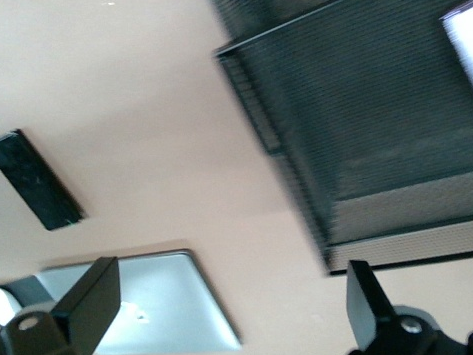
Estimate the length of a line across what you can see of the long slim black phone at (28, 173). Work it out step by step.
Actual size ≈ 15.9 cm
Edges: (0, 137), (69, 225)
Size in the image = √((69 − 0)² + (225 − 137)²) = 112 px
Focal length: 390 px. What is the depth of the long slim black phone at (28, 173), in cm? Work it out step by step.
Depth = focal length × actual size ÷ size in the image = 390 × 15.9 ÷ 112 = 55.4 cm
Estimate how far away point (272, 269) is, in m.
0.54
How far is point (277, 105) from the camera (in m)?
0.29
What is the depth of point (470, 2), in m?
0.21
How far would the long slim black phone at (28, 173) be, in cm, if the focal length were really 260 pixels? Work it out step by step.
Depth = focal length × actual size ÷ size in the image = 260 × 15.9 ÷ 112 = 36.9 cm
